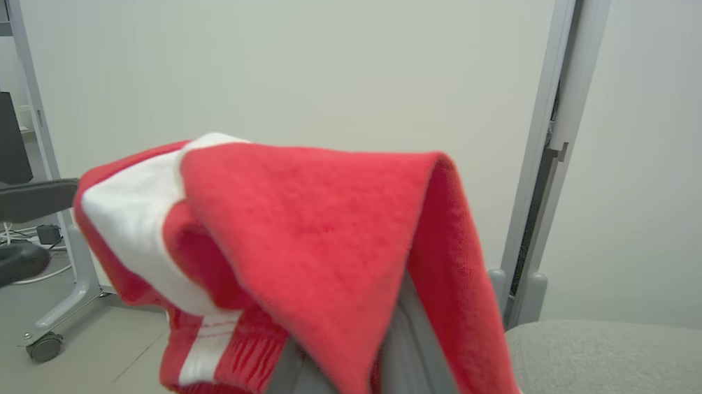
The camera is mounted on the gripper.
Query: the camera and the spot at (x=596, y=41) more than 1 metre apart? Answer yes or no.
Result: No.
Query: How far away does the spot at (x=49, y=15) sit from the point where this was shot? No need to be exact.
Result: About 64 centimetres.
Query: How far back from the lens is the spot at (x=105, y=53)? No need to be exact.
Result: About 65 centimetres.
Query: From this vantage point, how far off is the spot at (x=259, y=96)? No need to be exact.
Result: About 62 centimetres.
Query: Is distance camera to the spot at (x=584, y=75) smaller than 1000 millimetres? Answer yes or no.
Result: Yes.
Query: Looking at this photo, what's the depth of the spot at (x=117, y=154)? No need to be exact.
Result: About 72 centimetres.
